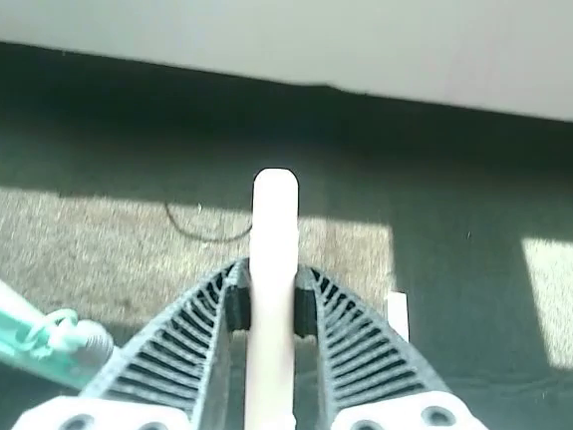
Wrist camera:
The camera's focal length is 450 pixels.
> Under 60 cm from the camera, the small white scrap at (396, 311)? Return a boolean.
True
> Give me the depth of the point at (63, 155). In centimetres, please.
Approximately 44.8 cm.
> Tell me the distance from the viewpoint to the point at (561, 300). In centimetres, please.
42.2 cm from the camera.
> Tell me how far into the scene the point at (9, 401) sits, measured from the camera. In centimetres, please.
Depth: 34.1 cm.
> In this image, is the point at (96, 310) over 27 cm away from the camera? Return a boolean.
True
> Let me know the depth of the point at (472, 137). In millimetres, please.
The camera is 511 mm from the point at (472, 137).
